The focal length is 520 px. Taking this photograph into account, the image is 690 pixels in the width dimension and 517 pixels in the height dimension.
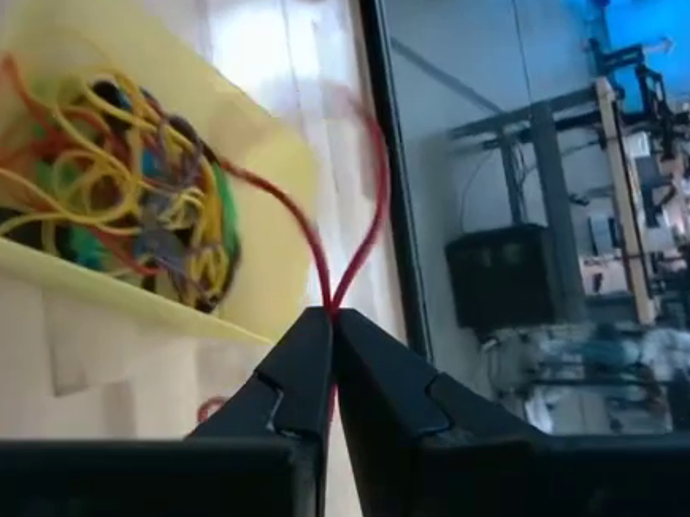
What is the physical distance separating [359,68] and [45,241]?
1.303 ft

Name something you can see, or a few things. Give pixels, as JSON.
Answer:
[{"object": "red band", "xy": [383, 189]}]

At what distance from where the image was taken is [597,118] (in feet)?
9.767

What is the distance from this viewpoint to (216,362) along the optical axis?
0.317 m

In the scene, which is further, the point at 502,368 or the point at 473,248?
the point at 502,368

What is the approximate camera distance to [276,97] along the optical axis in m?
0.408

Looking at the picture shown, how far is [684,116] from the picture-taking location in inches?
145.23

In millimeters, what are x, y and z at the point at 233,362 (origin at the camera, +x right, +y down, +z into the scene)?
(-72, 67, 330)

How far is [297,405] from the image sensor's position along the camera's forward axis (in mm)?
66

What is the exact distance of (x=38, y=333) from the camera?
0.229 m

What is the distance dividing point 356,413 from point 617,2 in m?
4.672

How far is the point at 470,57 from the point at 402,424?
3.979m

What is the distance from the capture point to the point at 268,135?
1.183 feet

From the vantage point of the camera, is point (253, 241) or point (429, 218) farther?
point (429, 218)

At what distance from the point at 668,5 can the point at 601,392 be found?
268.6 centimetres

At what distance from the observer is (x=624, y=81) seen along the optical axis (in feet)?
10.679

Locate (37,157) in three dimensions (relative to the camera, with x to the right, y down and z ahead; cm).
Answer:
(-13.7, -4.5, 21.6)

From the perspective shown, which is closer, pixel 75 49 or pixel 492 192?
pixel 75 49
